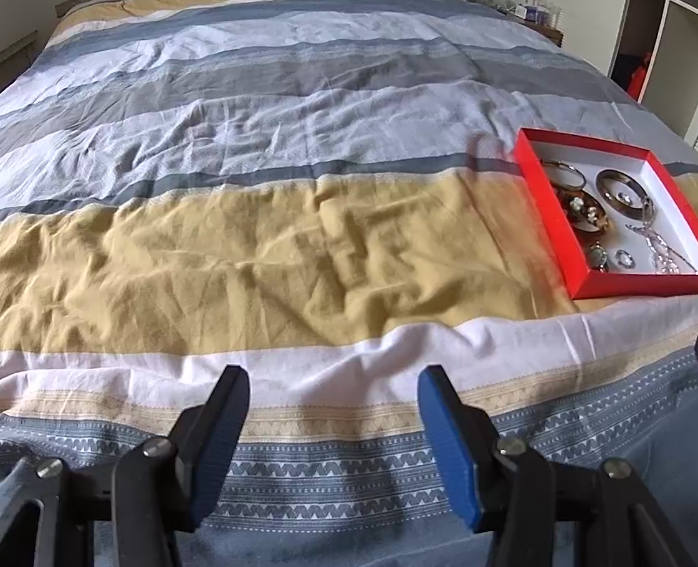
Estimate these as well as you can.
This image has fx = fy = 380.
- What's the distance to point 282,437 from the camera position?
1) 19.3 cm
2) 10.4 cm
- 1)
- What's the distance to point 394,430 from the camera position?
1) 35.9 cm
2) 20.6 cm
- 2)
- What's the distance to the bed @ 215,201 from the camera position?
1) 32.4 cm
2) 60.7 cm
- 1)
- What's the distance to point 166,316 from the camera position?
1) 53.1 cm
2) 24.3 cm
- 2)
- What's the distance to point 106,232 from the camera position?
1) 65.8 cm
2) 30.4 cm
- 2)
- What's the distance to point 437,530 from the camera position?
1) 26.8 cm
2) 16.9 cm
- 2)
